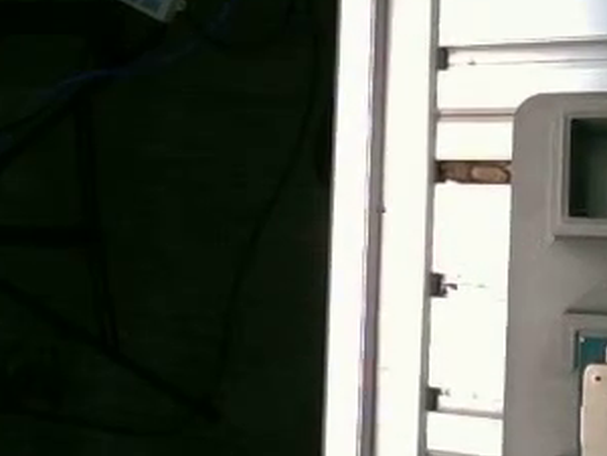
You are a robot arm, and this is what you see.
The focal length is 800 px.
Question: Determine whether the point at (166, 321) is positioned at a distance of less than 10 feet from the camera. Format: JSON
Answer: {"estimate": true}

Question: Guess how far the point at (201, 339) is from the lens. (Unit: feet) Format: JSON
Answer: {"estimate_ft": 4}

Question: Is the point at (397, 331) in excess of 2 feet from the lens? Format: JSON
Answer: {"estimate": false}

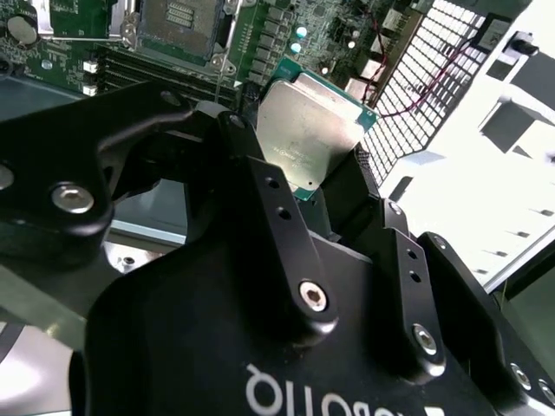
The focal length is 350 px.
Question: Determine whether the point at (54, 163) is positioned at a distance of less than 0.4 feet from the camera. Format: JSON
Answer: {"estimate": true}

Question: Guess how far the point at (199, 57) is from the lens. (Unit: feet) Format: JSON
Answer: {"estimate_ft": 1}

Question: Is the point at (332, 248) in excess of 0.16 feet from the lens? Format: JSON
Answer: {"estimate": true}

